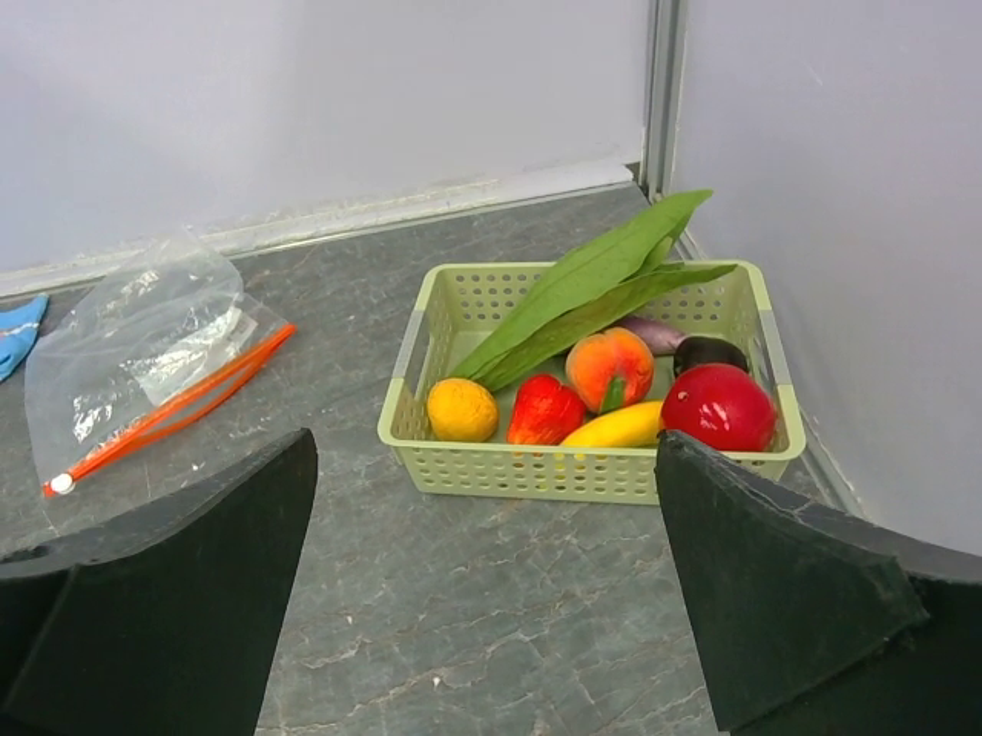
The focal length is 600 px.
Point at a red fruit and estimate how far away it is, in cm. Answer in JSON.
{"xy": [714, 402], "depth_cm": 40.6}
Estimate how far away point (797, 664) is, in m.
0.082
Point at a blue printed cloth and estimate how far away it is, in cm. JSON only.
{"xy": [19, 322], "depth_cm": 71.6}
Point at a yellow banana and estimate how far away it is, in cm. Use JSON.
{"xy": [632, 425], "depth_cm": 46.9}
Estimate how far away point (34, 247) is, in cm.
77.6
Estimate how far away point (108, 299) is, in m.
0.725
